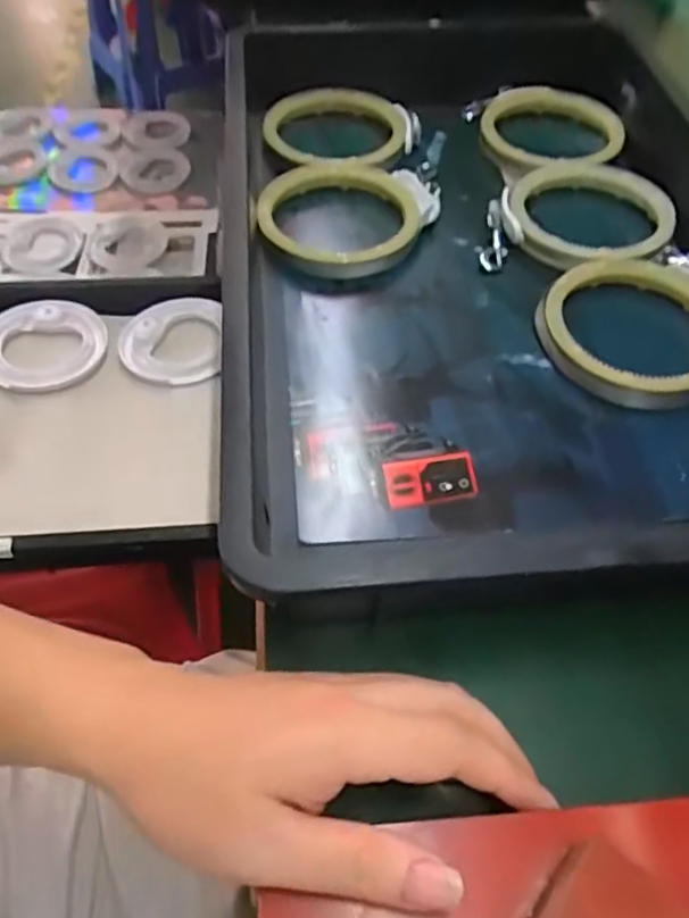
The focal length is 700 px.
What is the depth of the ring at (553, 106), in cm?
63.6
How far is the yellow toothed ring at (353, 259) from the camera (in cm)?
54.7
